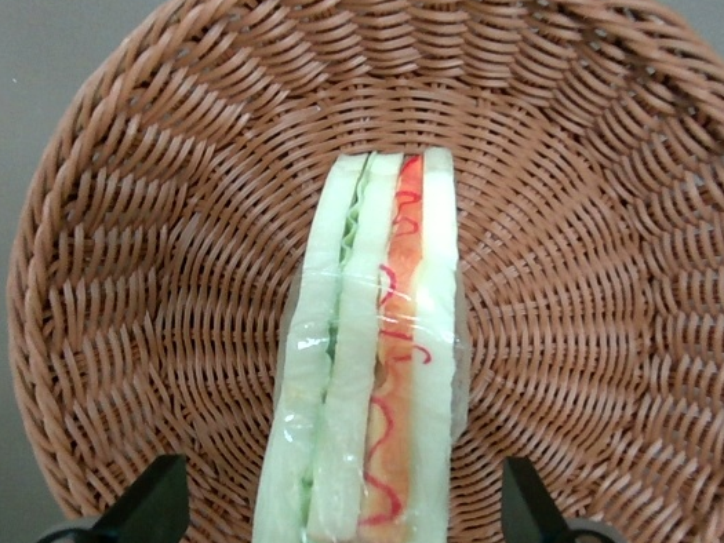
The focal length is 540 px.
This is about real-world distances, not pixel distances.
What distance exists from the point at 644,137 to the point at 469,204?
0.230 feet

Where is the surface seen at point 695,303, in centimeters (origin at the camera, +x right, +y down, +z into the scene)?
(13.4, 1.3, 20.7)

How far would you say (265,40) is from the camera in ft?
0.65

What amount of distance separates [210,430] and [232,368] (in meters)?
0.03

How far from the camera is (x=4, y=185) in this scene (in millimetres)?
252

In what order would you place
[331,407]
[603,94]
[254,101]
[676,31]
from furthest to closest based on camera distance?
[254,101], [603,94], [676,31], [331,407]

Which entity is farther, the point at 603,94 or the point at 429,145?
the point at 429,145

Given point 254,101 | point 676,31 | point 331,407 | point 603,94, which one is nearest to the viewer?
point 331,407

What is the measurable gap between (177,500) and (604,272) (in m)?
0.18

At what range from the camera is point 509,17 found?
0.19 meters

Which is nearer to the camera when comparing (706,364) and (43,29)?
(706,364)

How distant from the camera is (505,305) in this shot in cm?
22.6

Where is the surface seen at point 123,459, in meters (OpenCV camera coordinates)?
(-0.099, 0.078, 0.223)

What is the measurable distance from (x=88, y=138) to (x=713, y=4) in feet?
0.83

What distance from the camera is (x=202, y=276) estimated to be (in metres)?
0.23

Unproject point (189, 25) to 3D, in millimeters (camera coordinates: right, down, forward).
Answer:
(-56, -80, 181)

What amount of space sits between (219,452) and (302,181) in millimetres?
131

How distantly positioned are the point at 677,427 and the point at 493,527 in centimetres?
9.4

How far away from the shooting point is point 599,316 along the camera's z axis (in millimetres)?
224

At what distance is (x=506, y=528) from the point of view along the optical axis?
136mm

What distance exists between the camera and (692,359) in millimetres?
211

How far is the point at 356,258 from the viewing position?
0.18 meters
